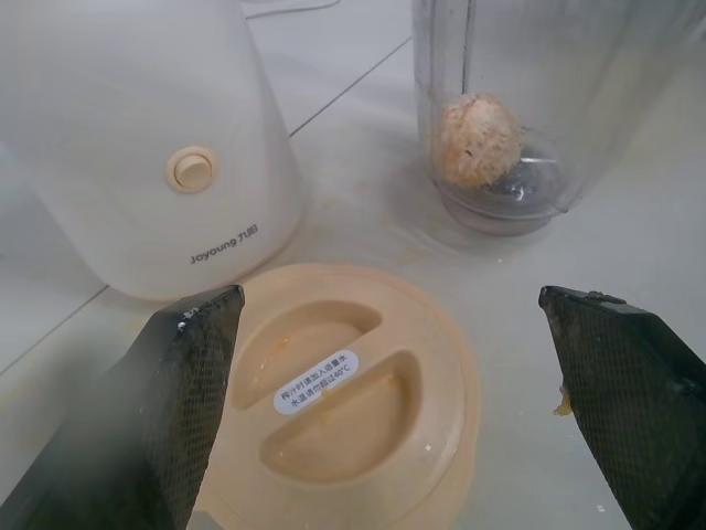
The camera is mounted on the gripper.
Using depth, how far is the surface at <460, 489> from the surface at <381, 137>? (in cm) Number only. 23.9
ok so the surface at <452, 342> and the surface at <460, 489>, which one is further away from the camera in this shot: surface at <452, 342>
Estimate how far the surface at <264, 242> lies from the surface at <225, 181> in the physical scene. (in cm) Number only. 4.6
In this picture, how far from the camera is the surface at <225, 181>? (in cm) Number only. 20.6
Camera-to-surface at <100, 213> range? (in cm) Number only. 20.1
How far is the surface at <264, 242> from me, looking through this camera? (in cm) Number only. 24.1
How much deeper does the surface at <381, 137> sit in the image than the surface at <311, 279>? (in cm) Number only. 9.6
